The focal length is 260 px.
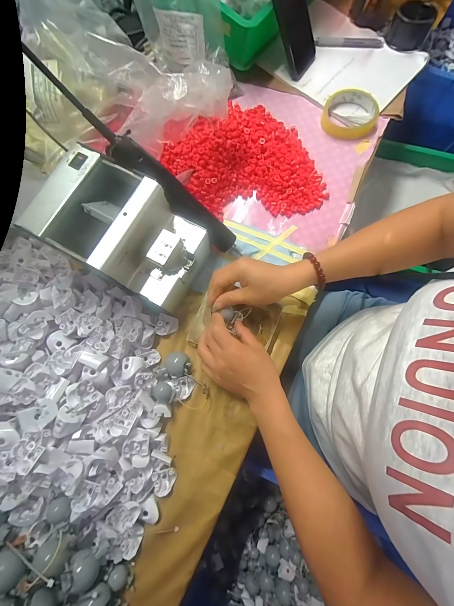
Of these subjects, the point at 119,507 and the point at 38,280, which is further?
the point at 38,280

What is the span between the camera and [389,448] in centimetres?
18.1

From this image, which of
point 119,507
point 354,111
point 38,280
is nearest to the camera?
point 119,507

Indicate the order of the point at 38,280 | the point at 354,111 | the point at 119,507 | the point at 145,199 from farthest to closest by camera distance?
the point at 354,111 > the point at 38,280 > the point at 119,507 > the point at 145,199

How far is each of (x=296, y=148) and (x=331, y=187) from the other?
3.79 inches

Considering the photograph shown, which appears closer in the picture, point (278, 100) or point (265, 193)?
point (265, 193)

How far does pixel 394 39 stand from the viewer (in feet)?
1.65

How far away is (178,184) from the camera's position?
0.36 meters

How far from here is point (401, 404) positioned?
18.6 cm

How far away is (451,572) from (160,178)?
0.43 meters

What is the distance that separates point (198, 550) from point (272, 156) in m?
0.60

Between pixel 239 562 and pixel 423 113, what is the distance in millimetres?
1275

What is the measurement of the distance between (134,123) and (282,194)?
246mm

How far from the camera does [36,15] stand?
0.41m

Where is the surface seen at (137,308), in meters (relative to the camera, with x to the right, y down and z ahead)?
(-0.130, 0.007, 0.377)

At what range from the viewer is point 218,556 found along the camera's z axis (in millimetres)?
632

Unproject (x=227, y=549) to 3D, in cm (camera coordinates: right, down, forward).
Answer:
(0.0, 60.8, 64.1)

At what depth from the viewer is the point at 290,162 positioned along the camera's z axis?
17.49 inches

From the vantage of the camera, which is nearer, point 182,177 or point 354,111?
point 182,177

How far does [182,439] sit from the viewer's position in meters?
0.37

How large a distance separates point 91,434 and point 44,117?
488 millimetres

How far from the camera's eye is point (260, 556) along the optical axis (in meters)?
0.60

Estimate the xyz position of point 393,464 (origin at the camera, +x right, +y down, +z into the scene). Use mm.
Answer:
(111, 108, 174)
